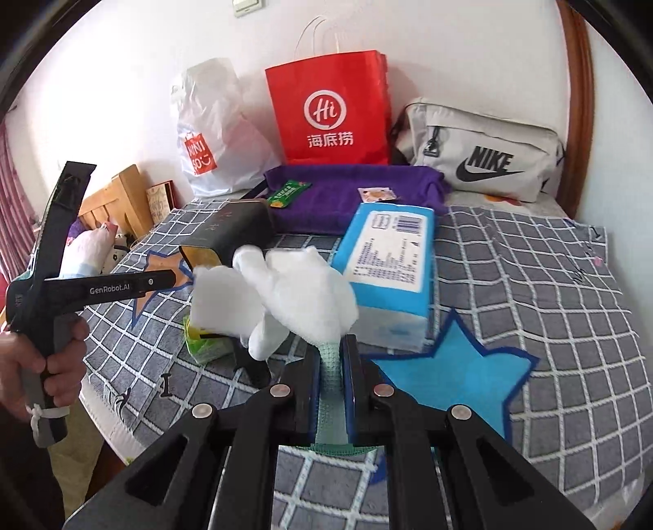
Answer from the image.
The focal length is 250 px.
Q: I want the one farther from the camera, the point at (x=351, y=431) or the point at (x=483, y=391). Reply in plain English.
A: Checking the point at (x=351, y=431) against the point at (x=483, y=391), the farther from the camera turns out to be the point at (x=483, y=391).
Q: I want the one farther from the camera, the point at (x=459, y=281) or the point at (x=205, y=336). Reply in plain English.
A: Checking the point at (x=459, y=281) against the point at (x=205, y=336), the farther from the camera turns out to be the point at (x=459, y=281).
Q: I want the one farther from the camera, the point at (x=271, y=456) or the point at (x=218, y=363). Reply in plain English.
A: Checking the point at (x=271, y=456) against the point at (x=218, y=363), the farther from the camera turns out to be the point at (x=218, y=363).
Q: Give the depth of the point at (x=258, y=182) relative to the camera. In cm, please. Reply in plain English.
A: The point at (x=258, y=182) sits 52.0 centimetres from the camera.
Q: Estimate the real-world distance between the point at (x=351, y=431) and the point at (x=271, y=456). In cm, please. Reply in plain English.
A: The segment joining the point at (x=351, y=431) and the point at (x=271, y=456) has a length of 2.6 centimetres.
